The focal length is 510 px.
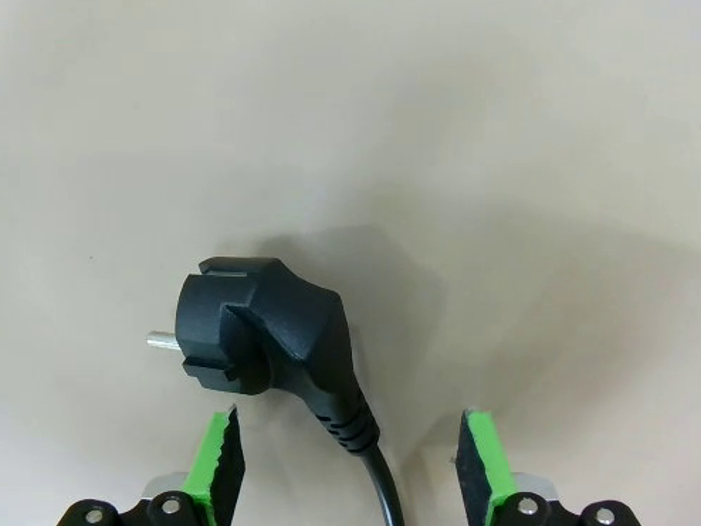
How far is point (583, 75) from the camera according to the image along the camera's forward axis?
12.8cm

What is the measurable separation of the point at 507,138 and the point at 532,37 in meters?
0.030

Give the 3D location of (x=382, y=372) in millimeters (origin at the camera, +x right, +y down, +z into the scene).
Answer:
(10, 33, 155)

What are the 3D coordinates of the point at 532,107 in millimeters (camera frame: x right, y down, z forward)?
(50, -43, 132)

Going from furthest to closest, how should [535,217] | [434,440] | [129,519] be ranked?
[434,440] → [535,217] → [129,519]

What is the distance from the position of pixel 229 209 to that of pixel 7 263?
0.286 feet

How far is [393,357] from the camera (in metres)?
0.153

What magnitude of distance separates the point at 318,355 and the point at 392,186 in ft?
0.165

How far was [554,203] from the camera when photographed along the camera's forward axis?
0.453 feet

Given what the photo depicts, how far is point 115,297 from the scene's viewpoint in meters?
0.154

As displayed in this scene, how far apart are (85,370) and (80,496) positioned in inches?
2.62

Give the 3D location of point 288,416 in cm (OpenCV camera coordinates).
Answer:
(-2.0, 5.0, 16.1)

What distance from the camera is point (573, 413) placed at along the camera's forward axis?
0.154 meters

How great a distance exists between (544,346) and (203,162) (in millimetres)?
115

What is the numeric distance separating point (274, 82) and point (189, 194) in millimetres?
41

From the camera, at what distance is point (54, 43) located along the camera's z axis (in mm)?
133

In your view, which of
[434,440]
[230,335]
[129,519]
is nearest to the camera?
[129,519]

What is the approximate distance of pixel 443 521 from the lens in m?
0.169

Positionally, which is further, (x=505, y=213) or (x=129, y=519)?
(x=505, y=213)

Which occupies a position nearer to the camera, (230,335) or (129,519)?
(129,519)

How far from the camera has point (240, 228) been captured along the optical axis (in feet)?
0.478

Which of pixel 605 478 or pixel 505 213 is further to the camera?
pixel 605 478

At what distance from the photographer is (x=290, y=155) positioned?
0.140 metres
